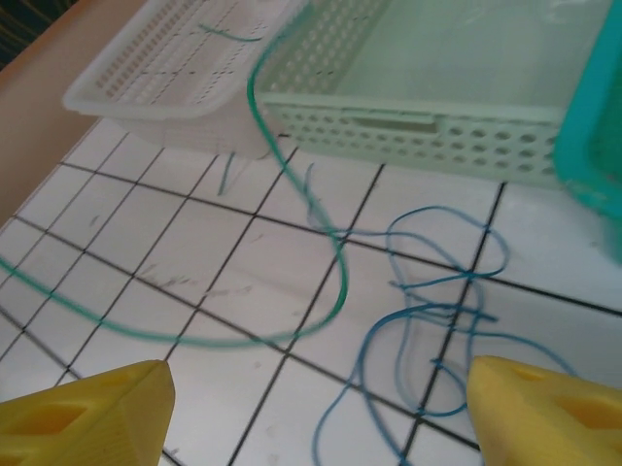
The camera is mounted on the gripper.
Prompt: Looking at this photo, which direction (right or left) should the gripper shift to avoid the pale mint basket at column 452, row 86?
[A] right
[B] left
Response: [B] left

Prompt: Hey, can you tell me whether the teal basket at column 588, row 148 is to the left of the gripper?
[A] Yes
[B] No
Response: [B] No

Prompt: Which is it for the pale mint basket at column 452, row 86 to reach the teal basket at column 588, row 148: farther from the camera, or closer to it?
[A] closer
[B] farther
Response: [A] closer

